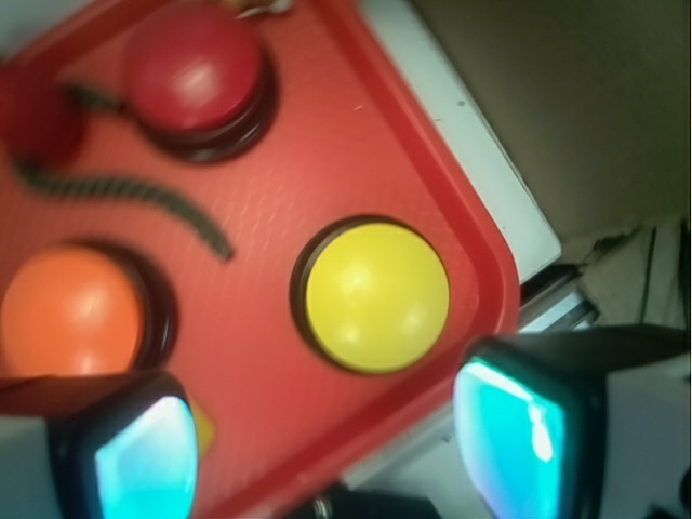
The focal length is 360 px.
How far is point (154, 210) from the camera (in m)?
0.20
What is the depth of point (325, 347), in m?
0.17
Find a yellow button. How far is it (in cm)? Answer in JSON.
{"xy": [375, 297], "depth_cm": 16.7}
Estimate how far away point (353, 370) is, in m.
0.18
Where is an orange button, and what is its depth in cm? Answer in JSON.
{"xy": [69, 313], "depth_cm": 16.0}
